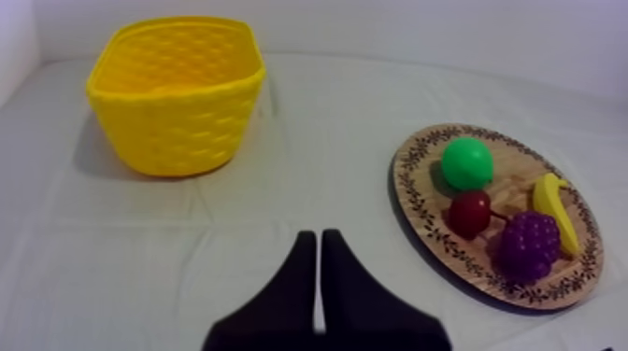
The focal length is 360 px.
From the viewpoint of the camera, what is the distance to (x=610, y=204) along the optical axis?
0.445 metres

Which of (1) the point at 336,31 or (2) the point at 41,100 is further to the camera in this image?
(1) the point at 336,31

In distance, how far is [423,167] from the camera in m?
0.450

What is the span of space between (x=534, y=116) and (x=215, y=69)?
0.621 m

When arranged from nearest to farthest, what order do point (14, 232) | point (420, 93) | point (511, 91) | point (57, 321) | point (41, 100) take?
point (57, 321)
point (14, 232)
point (41, 100)
point (420, 93)
point (511, 91)

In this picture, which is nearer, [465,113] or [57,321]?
[57,321]

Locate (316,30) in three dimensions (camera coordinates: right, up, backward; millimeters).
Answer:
(6, 284, -653)

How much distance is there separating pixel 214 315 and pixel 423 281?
19.7cm

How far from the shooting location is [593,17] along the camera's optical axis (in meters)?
0.659

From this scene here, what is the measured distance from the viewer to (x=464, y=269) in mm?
330

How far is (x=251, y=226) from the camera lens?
35.9cm

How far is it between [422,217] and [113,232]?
327 millimetres

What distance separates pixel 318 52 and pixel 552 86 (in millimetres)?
648

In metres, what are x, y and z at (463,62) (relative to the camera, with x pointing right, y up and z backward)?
(0.338, 0.263, -0.736)

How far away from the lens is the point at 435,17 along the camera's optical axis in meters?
0.657

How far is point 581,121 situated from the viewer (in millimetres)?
669

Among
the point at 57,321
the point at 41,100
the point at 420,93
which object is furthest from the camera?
the point at 420,93

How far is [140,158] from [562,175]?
0.601 m

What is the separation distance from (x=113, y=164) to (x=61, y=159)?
0.278ft

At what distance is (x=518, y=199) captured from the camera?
436 mm

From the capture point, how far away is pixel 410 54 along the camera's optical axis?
0.711m

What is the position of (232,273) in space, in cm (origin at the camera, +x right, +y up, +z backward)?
(-7.3, -8.5, -31.3)

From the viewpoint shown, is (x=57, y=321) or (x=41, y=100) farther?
(x=41, y=100)
